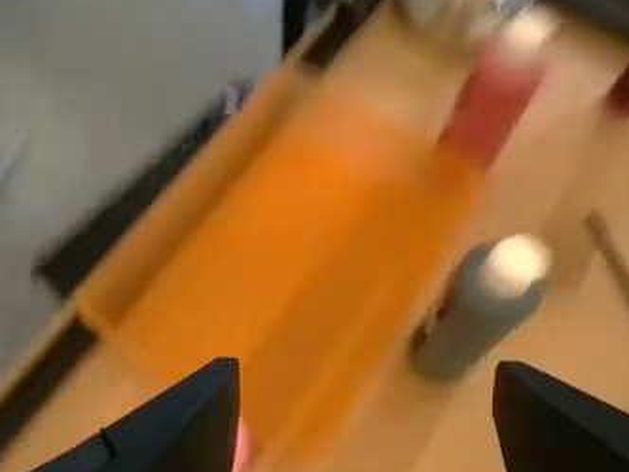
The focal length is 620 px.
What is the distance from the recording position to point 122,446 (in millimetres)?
69

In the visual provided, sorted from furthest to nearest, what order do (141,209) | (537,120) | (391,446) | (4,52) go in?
1. (4,52)
2. (141,209)
3. (537,120)
4. (391,446)

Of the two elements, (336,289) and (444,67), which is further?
(444,67)

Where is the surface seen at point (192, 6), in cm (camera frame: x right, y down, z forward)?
(-34.8, -64.9, 178.6)

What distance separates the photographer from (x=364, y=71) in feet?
1.940

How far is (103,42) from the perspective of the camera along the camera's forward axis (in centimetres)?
169.8

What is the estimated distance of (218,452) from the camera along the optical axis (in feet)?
0.290

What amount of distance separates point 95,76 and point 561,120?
1365mm

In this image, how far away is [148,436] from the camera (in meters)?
0.072

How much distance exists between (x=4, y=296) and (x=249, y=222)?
1.047m

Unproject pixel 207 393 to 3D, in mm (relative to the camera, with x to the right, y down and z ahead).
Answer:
(-15, 23, 86)

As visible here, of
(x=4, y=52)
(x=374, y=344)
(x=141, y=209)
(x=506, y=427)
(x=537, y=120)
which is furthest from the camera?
(x=4, y=52)

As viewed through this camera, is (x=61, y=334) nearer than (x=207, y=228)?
Yes

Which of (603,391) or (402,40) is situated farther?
(402,40)

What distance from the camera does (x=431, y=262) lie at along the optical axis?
1.638 ft

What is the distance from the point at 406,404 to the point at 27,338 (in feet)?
3.568

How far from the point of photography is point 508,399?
99mm

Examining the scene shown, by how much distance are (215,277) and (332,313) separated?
0.095m

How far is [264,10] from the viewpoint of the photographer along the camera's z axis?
5.904ft

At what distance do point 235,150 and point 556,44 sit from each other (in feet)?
1.169

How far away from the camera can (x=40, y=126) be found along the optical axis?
1.548m

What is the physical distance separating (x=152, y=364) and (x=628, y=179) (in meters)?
0.440

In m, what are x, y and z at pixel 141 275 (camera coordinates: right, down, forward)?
(-0.131, 0.030, 0.460)
